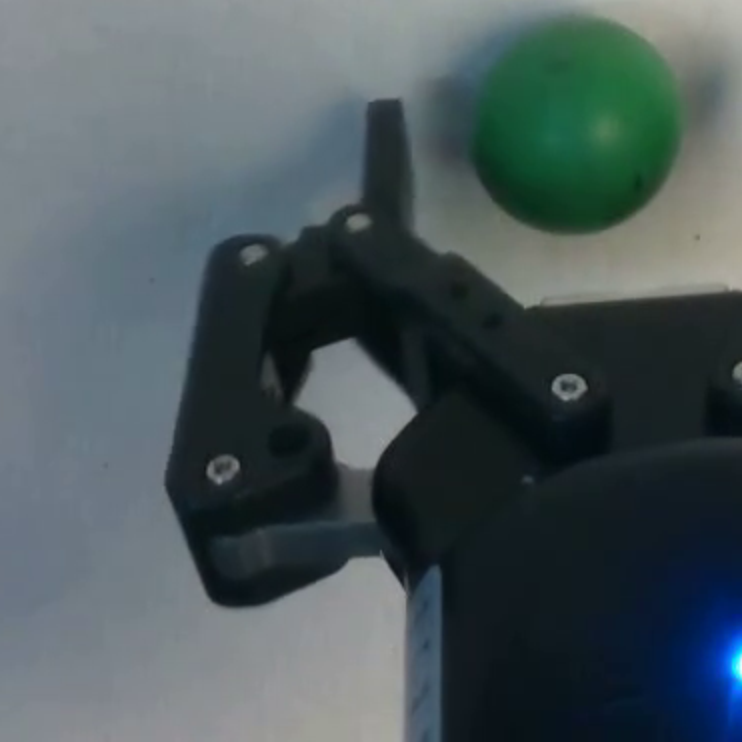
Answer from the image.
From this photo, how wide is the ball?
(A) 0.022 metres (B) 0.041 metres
B
